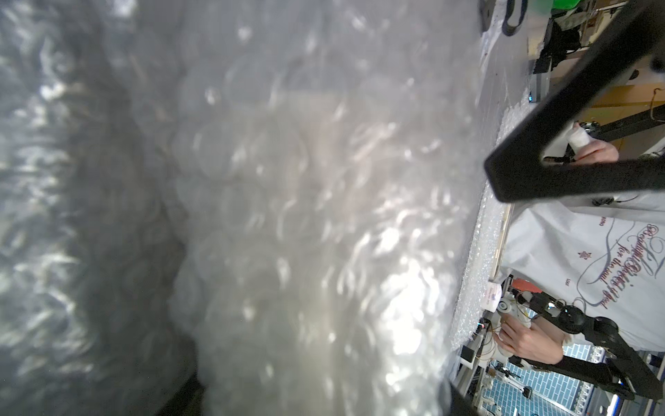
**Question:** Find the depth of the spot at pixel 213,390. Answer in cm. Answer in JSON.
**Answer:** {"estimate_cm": 6.2}

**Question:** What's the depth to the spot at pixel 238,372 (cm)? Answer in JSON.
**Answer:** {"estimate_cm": 6.1}

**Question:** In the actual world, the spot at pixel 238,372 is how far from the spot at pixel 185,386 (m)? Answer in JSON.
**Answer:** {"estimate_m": 0.016}

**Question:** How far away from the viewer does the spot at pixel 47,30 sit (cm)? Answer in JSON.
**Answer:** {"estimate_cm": 4.1}

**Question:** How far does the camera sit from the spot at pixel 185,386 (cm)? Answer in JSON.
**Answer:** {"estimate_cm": 6.3}

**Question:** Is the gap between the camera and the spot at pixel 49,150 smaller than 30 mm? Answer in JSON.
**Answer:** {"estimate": false}

